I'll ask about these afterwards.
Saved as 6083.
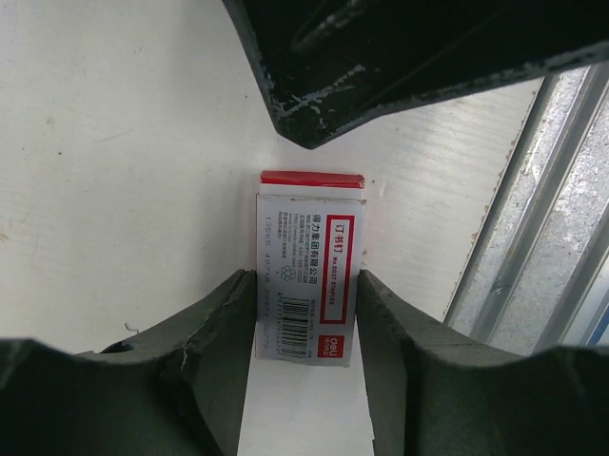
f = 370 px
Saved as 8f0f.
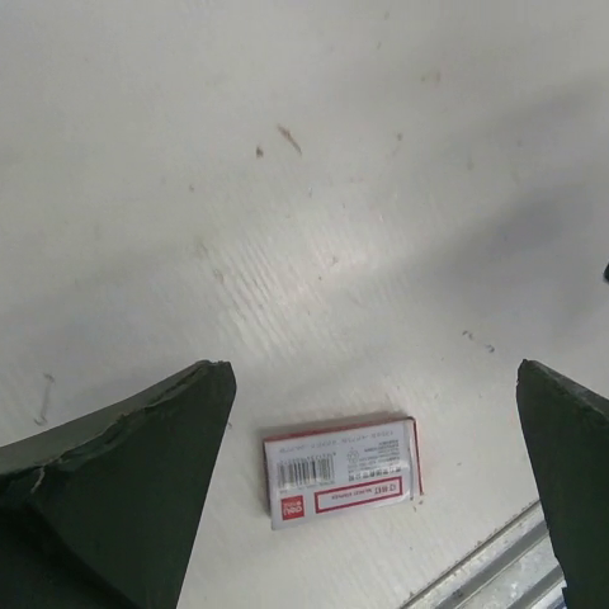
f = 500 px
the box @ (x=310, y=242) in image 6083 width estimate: 37 mm.
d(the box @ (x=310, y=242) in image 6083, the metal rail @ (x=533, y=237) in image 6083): 91 mm.
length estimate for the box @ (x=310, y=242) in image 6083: 73 mm.
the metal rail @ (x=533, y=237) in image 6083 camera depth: 149 mm.
